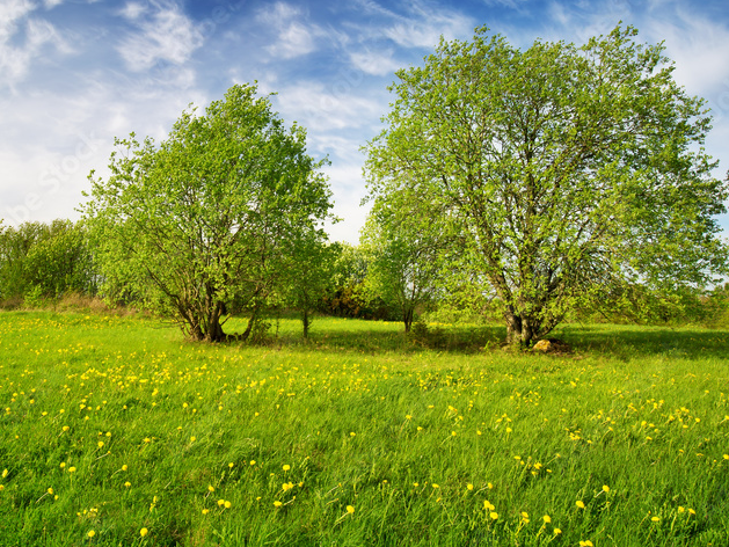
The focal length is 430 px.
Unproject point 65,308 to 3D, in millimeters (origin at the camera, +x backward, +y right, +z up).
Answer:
(-28705, -22472, -2675)

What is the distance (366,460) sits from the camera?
5.40 meters

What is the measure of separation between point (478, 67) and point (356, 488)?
19.2 meters

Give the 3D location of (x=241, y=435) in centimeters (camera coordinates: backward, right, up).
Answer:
(-569, -170, -216)

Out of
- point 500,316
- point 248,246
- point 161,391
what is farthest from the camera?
point 500,316

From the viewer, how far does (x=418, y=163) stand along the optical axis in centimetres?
1943

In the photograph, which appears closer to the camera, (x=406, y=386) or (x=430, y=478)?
(x=430, y=478)

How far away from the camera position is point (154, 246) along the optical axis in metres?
15.8

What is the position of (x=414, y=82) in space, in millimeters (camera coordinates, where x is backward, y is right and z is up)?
(-19919, 2099, 8911)

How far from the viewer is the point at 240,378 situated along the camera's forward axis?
9.10 metres

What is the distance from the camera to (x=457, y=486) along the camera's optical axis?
4.95 meters

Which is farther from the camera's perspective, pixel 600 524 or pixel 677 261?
pixel 677 261

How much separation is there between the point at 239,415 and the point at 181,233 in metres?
11.3

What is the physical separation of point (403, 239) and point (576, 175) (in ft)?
25.7

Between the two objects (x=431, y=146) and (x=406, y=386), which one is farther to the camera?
(x=431, y=146)

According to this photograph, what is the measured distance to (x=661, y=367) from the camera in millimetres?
14702

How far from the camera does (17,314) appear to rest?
24405 millimetres

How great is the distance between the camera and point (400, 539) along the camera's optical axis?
3950 millimetres

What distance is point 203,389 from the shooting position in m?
7.81

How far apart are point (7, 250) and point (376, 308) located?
43037 millimetres

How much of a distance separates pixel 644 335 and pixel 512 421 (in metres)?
23.5

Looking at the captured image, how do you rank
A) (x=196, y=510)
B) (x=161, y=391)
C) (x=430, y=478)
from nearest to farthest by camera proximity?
(x=196, y=510), (x=430, y=478), (x=161, y=391)

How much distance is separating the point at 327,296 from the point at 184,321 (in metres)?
8.25
